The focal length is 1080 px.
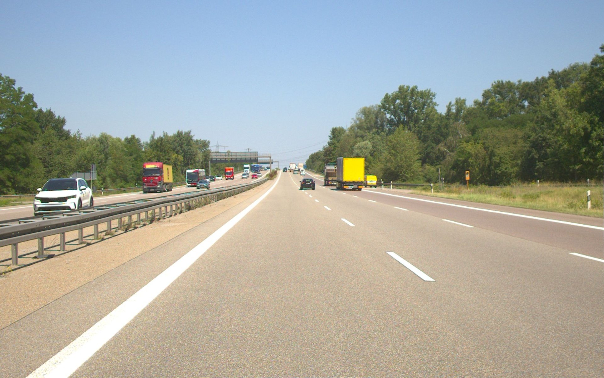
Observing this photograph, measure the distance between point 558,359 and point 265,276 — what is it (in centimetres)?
770

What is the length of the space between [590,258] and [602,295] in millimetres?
6533

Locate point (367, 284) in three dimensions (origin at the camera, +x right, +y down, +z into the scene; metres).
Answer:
(0.96, 1.39, 15.19)

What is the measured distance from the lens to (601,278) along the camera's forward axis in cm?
1647

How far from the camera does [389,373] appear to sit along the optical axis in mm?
8374

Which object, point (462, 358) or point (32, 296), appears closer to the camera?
point (462, 358)

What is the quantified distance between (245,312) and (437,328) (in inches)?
91.1

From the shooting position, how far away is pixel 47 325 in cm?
1090

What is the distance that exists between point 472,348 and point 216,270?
8.42 m

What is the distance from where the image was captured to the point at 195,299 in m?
13.3

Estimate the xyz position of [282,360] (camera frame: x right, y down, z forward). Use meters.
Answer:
(-0.15, 1.46, 9.04)

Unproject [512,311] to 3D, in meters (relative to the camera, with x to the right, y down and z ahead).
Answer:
(2.44, 1.44, 12.33)

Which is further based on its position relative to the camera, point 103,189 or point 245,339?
point 103,189

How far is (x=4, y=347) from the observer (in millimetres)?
9480

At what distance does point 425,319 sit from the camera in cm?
1151

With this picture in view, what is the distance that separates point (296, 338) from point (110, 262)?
9199 millimetres

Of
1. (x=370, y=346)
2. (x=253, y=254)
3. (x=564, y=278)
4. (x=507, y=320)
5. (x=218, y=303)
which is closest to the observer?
(x=370, y=346)

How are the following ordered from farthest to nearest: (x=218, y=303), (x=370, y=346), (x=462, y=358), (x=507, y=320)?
(x=218, y=303), (x=507, y=320), (x=370, y=346), (x=462, y=358)

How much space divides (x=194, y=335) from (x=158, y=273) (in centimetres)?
656

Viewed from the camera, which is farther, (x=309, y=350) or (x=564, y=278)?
(x=564, y=278)

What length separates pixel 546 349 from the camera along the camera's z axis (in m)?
9.53

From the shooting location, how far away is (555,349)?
9.54 m

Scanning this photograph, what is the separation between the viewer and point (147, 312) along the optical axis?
12.0 meters
